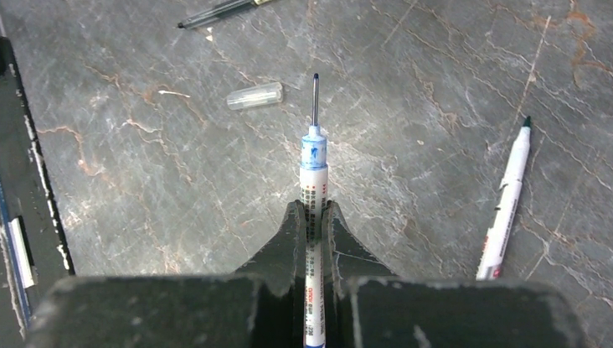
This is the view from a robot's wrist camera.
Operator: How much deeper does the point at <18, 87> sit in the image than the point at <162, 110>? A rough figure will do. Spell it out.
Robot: Eight centimetres.
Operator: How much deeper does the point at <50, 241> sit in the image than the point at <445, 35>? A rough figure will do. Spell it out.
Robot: Twelve centimetres.
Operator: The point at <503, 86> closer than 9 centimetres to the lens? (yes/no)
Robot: No.
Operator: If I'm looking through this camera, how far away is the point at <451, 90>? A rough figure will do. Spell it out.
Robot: Twenty-one centimetres.
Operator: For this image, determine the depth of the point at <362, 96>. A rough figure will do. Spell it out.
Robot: Twenty-three centimetres.
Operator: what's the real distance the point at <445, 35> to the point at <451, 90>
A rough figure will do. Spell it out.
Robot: Three centimetres.
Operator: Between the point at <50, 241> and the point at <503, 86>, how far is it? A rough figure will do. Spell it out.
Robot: Thirty-nine centimetres.
